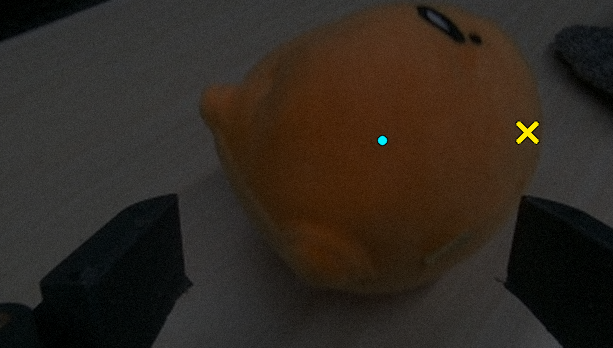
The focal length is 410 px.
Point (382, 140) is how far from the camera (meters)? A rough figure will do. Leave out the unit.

0.12

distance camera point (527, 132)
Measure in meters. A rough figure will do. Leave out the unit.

0.14

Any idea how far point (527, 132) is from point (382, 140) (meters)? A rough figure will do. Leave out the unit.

0.06

